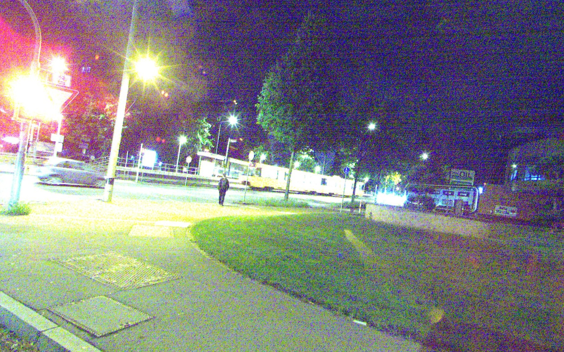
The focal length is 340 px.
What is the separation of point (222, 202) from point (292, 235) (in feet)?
37.1

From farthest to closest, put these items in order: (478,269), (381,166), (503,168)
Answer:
1. (503,168)
2. (381,166)
3. (478,269)

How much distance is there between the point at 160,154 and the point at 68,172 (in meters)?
49.3

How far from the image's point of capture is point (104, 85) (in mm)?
45526

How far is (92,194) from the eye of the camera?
16.6 metres

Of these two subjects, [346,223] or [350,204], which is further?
[350,204]

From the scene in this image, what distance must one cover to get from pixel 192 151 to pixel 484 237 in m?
53.4

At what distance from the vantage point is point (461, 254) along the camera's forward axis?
5.85 metres

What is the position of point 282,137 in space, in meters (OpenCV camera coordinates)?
(0.04, -2.66, 24.45)

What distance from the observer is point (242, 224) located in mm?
8980

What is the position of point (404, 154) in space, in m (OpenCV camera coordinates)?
(15.85, -2.72, 43.69)

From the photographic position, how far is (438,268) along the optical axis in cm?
533

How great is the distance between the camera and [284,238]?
6.82 m

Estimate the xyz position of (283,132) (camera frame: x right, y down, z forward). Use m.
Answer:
(0.09, -3.06, 24.63)

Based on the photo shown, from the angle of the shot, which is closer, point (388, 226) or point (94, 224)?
point (388, 226)

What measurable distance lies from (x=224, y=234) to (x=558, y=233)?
10.7 metres

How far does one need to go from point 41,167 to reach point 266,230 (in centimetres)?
1506

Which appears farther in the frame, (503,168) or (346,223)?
(503,168)

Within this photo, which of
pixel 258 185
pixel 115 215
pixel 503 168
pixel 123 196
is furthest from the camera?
pixel 503 168

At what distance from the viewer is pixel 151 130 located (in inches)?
2819

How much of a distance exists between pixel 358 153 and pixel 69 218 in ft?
103

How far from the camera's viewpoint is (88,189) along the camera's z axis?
1825cm

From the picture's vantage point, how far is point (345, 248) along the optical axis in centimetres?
614
